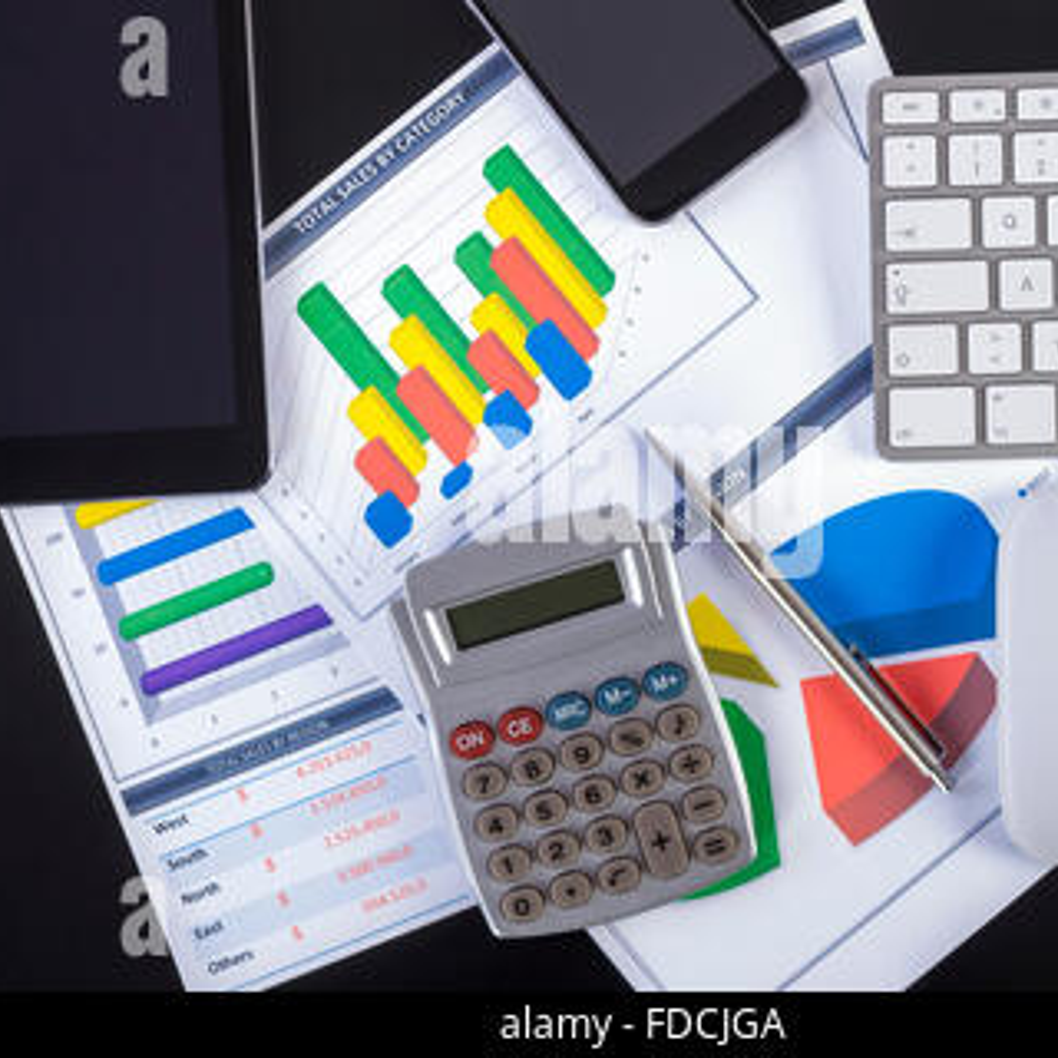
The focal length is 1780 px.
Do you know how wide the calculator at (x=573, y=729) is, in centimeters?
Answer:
8.2 centimeters
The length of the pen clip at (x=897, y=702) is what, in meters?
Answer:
0.045 meters
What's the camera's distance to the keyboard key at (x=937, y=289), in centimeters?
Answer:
52.9 centimeters
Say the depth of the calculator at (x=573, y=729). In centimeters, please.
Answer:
51.6 centimeters
